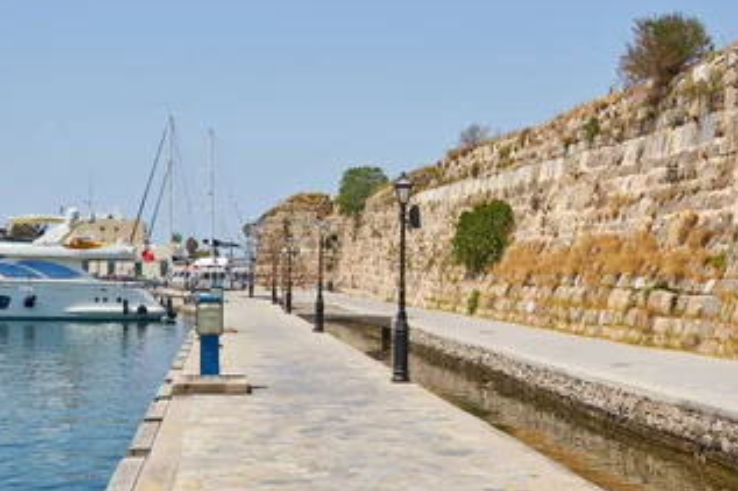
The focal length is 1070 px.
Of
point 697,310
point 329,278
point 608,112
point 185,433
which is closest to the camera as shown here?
point 185,433

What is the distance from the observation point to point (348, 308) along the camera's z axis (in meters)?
44.2

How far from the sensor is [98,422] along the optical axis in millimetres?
18852

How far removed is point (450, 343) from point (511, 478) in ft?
50.9

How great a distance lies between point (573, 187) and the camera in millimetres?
29678

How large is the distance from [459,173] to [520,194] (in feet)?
26.6

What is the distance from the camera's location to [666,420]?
13323mm

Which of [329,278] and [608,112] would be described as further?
[329,278]

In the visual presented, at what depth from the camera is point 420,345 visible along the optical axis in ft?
93.2

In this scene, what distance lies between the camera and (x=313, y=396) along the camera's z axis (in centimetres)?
1548

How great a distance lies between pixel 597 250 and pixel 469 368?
5.47 meters

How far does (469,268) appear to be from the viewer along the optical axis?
37.3 metres

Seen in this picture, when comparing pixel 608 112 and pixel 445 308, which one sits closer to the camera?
pixel 608 112

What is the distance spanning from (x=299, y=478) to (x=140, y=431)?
3.35 m

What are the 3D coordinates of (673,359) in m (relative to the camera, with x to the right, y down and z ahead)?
(5.22, 1.95, 18.54)

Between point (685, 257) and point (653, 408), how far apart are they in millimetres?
8243

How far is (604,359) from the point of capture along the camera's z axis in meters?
19.0

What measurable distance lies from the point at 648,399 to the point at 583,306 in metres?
12.4

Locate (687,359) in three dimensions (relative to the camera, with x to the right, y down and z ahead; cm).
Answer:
(545, 194, 1850)

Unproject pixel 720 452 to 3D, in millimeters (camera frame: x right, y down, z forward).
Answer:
(3878, 2284, 11996)

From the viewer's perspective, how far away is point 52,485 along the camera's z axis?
515 inches

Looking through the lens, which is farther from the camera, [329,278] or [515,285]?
[329,278]

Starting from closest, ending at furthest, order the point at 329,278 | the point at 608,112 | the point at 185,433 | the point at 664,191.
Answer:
the point at 185,433 < the point at 664,191 < the point at 608,112 < the point at 329,278
